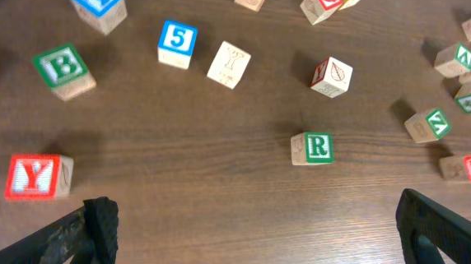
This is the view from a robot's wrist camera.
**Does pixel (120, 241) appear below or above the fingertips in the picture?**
Pixel (120, 241) appears below the fingertips in the picture.

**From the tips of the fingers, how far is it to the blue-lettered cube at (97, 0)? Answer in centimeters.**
22.9 cm.

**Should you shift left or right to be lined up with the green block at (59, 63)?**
Left!

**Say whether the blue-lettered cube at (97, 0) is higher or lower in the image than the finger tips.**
In the image, the blue-lettered cube at (97, 0) appears higher than the finger tips.

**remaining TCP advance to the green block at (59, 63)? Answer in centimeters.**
It's 13.4 cm.

